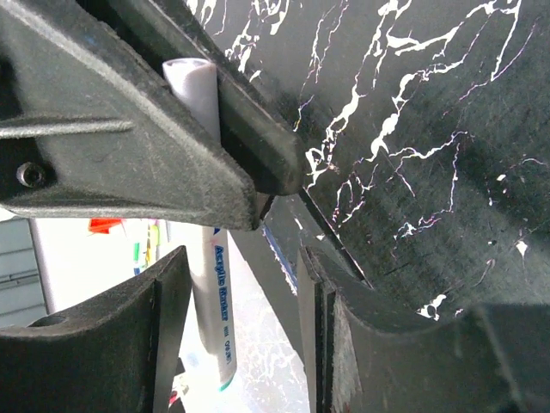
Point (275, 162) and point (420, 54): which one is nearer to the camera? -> point (275, 162)
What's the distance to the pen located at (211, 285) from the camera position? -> 11.5 cm
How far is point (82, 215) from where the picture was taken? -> 9.9 cm
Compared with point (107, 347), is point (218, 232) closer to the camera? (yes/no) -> no
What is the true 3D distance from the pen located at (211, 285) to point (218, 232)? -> 1.9 cm
